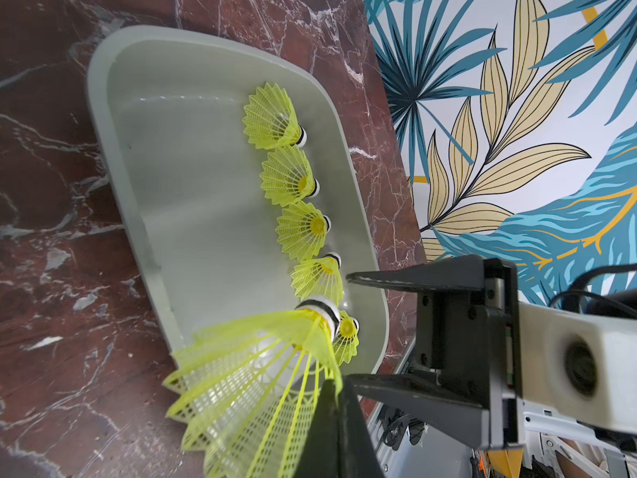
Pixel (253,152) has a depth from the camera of 31 centimeters.
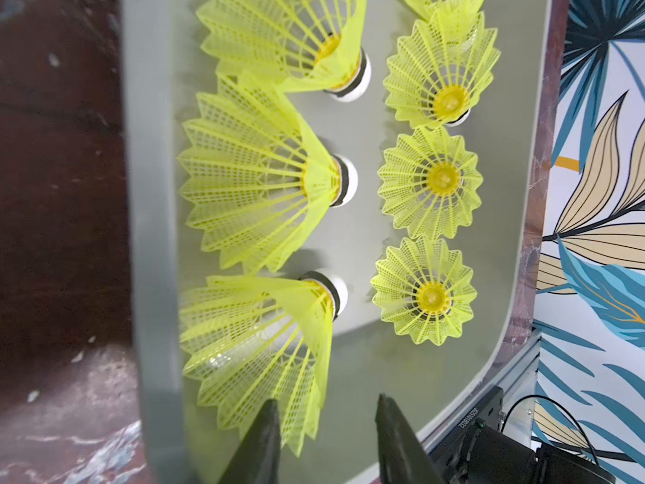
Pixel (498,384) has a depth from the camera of 44 centimeters.
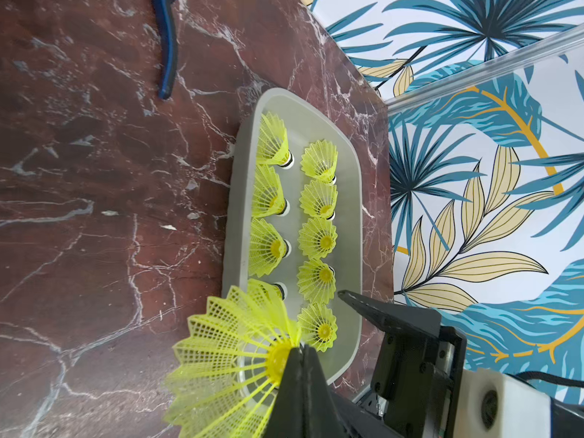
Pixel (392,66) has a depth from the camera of 66 centimeters.
